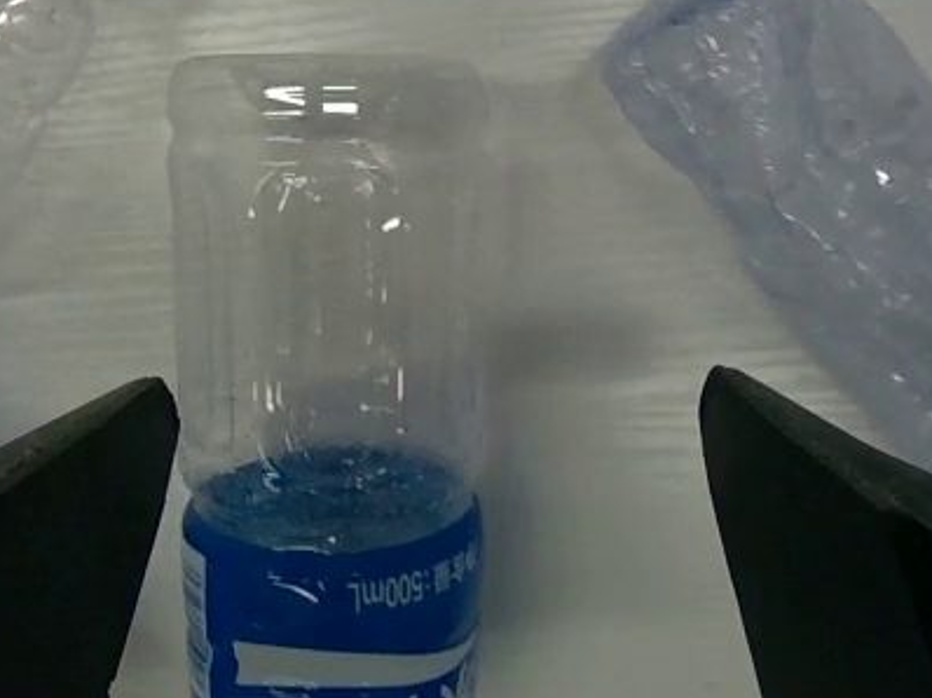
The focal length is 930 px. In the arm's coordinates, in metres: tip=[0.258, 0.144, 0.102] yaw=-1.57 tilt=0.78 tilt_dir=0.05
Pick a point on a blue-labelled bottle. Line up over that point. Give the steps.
Blue-labelled bottle: at (326, 645)
Going straight down, the gripper lands at: (464, 324)
Gap right in the image ≈ -0.024 m
Gap up in the image ≈ -0.054 m
Image right, in the arm's axes = (cos(yaw), sin(yaw)) = (cos(-1.57), sin(-1.57)) = (0.001, -1.000)
Image up, in the arm's axes = (-sin(yaw), cos(yaw)) = (1.000, 0.001)
Move = gap right · image right + gap up · image up = -0.024 · (0.001, -1.000) + (-0.054) · (1.000, 0.001) = (-0.054, 0.024) m
Target = tip + move = (0.258, 0.144) + (-0.054, 0.024) = (0.204, 0.168) m
Length of the move = √((-0.054)² + 0.024²) = 0.059 m
Lined up to begin with (within 0.02 m)? 0.059 ≥ 0.02, so no
